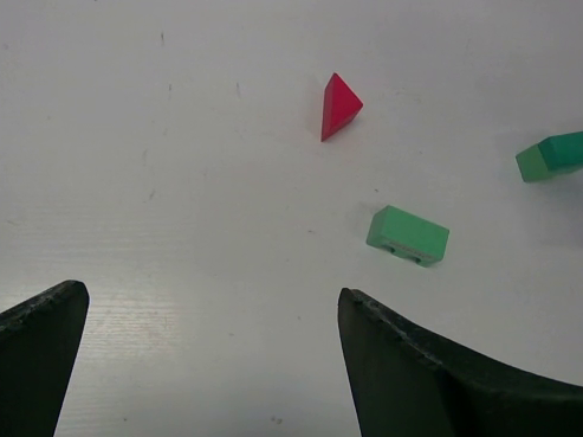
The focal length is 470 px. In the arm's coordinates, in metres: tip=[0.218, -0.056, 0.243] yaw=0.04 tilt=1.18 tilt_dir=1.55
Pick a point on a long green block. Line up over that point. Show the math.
Long green block: pixel (557, 155)
Spot straight below the gripper: (177, 346)
Error right in the image ~ 0.334 m
Error up in the image ~ 0.172 m
Image right, in the arm's axes = (cos(yaw), sin(yaw)) = (cos(0.04), sin(0.04)) = (0.999, 0.040)
Image up, in the arm's axes = (-sin(yaw), cos(yaw)) = (-0.040, 0.999)
Move = error right * image right + error up * image up = 0.334 * (0.999, 0.040) + 0.172 * (-0.040, 0.999) = (0.327, 0.185) m
New position = tip + move = (0.218, -0.056) + (0.327, 0.185) = (0.545, 0.129) m
Length of the move = sqrt(0.327**2 + 0.185**2) = 0.376 m
Already lined up (within 0.02 m)? 0.376 >= 0.02, so no
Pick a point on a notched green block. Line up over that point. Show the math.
Notched green block: pixel (415, 239)
Spot straight below the gripper: (177, 346)
Error right in the image ~ 0.195 m
Error up in the image ~ 0.089 m
Image right, in the arm's axes = (cos(yaw), sin(yaw)) = (cos(0.04), sin(0.04)) = (0.999, 0.040)
Image up, in the arm's axes = (-sin(yaw), cos(yaw)) = (-0.040, 0.999)
Move = error right * image right + error up * image up = 0.195 * (0.999, 0.040) + 0.089 * (-0.040, 0.999) = (0.191, 0.097) m
New position = tip + move = (0.218, -0.056) + (0.191, 0.097) = (0.409, 0.041) m
Length of the move = sqrt(0.191**2 + 0.097**2) = 0.214 m
Already lined up (within 0.02 m)? 0.214 >= 0.02, so no
